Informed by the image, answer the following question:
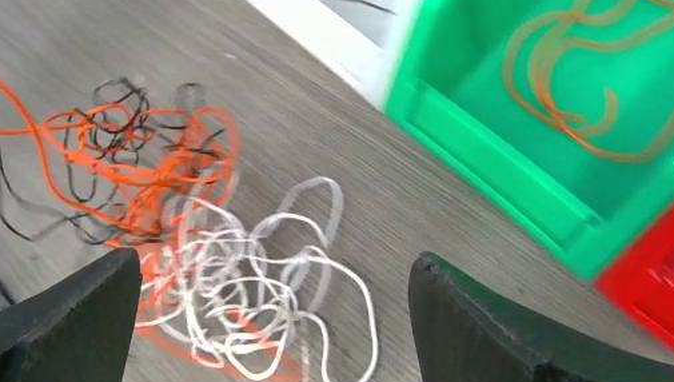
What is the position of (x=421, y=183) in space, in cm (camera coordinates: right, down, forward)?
(4.3, -0.4, 30.6)

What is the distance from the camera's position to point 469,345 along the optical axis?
10.5 centimetres

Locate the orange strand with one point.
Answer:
(35, 126)

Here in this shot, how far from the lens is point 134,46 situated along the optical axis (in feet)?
1.279

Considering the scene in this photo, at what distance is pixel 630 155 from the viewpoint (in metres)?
0.274

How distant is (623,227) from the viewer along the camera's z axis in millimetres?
221

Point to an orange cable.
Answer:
[617, 27]

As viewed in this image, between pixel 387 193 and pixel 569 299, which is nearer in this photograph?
pixel 569 299

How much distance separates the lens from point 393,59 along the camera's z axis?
269mm

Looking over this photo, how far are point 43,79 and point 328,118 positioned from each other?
0.758 ft

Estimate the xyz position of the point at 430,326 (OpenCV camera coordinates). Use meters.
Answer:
(0.020, 0.030, 0.131)

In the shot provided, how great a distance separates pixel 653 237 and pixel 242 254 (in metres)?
0.200

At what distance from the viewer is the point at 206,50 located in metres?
0.370

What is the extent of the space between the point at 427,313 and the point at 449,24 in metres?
0.160

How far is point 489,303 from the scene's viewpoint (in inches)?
4.20

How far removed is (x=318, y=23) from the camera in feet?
0.993

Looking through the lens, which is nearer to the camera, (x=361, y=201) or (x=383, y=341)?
(x=383, y=341)

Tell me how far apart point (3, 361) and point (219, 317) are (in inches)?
9.86

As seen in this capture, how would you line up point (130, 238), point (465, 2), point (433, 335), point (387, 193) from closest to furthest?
point (433, 335), point (465, 2), point (387, 193), point (130, 238)
